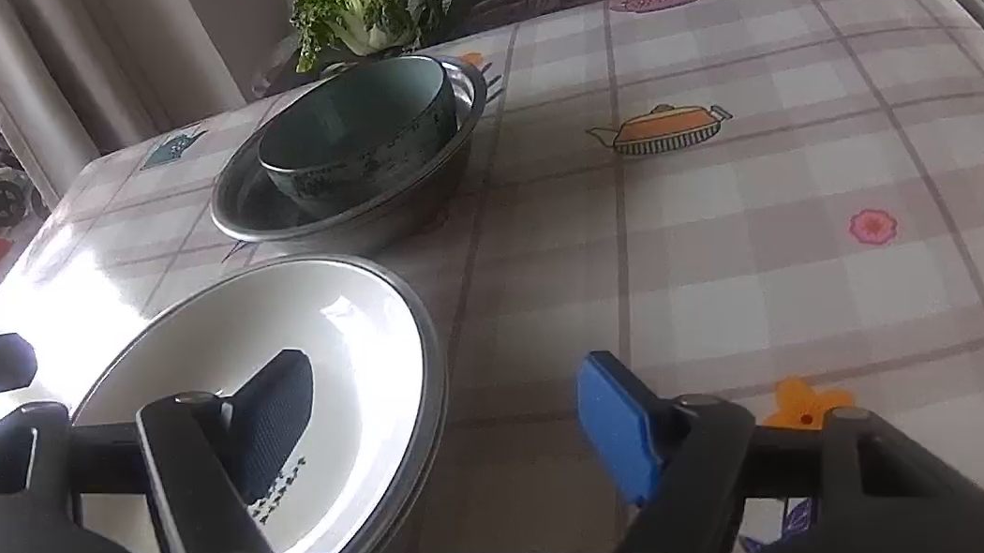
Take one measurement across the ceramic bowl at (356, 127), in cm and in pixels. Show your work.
Actual size ~ 10.5 cm
Edge pixels: (272, 180), (450, 87)
Size in pixels = sqrt((450 - 272)**2 + (180 - 87)**2) = 201 px
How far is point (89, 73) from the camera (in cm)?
157.5
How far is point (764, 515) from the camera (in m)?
0.175
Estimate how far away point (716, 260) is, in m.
0.276
